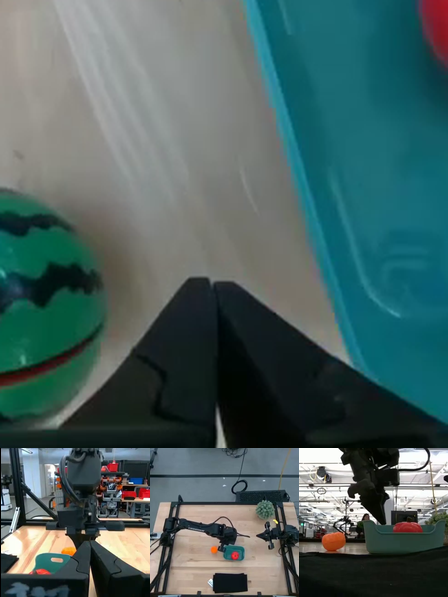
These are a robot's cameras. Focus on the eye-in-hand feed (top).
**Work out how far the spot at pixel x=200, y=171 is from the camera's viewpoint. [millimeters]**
172 mm.

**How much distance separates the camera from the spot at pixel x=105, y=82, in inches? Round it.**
7 in.

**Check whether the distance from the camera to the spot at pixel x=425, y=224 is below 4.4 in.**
No.

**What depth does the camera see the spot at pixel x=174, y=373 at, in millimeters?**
70 mm.

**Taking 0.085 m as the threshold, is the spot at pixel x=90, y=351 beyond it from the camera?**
Yes.

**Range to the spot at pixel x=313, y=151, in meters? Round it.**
0.17 m.

